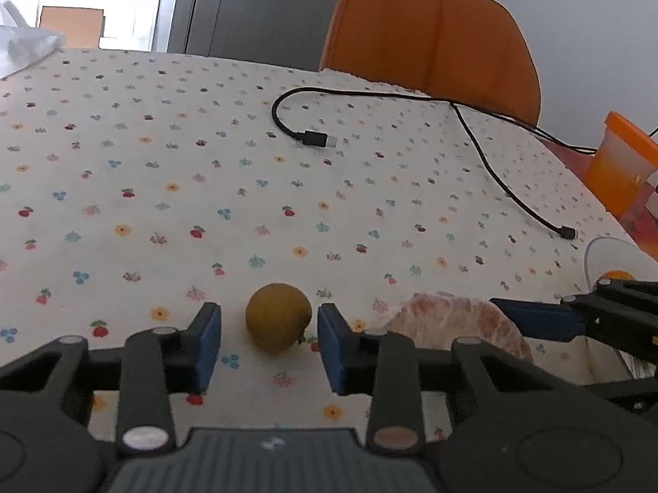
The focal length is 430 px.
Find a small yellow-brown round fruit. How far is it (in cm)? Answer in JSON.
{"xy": [278, 325], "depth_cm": 15.7}
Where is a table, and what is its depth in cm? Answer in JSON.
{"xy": [105, 173], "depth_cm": 22.6}
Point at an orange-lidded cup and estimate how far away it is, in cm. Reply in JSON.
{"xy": [621, 162], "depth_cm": 37.9}
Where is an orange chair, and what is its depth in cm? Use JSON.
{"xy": [432, 36], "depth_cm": 67.2}
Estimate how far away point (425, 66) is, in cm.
69.1
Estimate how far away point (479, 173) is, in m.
0.355
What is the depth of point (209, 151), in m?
0.268
